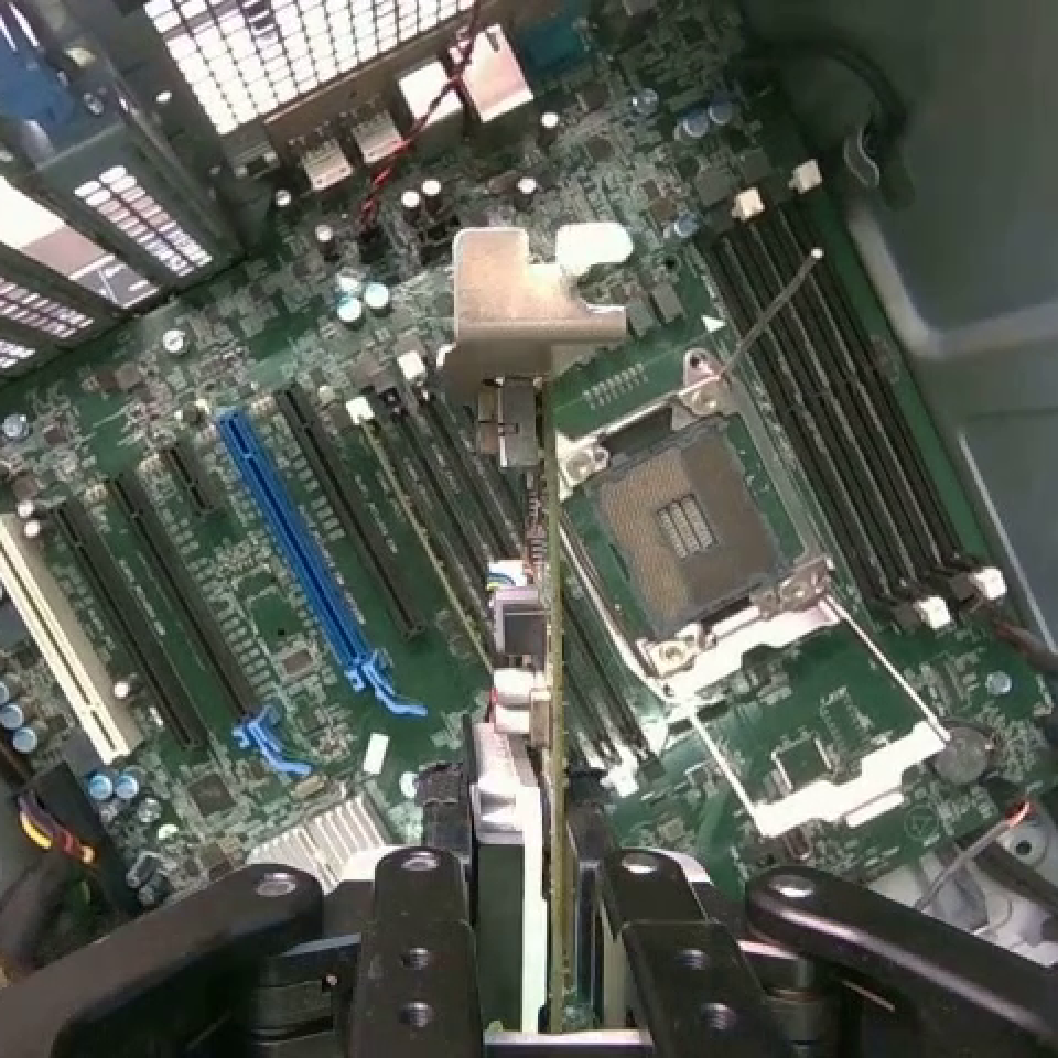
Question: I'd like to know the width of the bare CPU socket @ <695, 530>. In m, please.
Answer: Roughly 0.048 meters

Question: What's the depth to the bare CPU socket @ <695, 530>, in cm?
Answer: Roughly 28.8 centimeters

